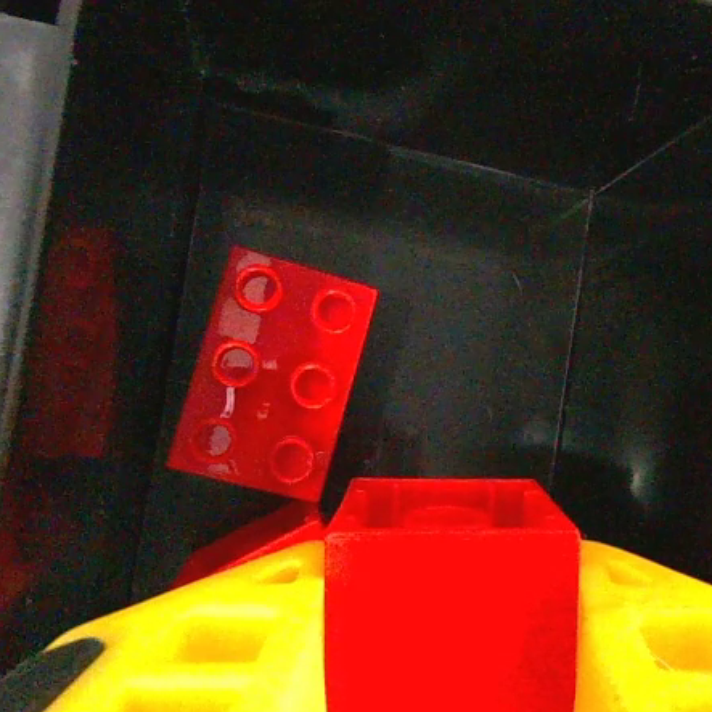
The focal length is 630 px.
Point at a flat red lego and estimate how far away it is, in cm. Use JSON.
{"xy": [274, 389], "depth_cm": 13.1}
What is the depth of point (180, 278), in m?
0.143
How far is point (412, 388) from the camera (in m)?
0.158
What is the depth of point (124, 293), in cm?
10.6
